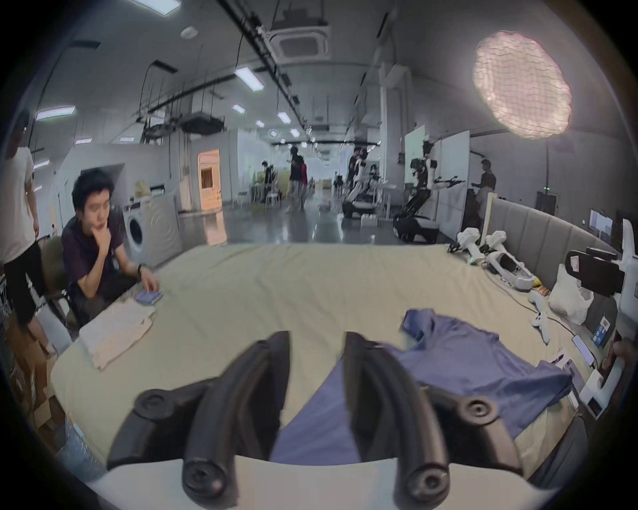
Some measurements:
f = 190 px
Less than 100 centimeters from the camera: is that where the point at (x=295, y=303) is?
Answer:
yes
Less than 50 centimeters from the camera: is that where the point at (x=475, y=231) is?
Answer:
no
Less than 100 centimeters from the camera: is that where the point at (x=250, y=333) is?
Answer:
yes
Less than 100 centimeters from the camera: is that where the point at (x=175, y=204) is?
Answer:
no
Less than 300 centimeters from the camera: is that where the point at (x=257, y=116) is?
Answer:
no
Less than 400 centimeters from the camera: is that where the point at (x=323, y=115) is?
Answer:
no
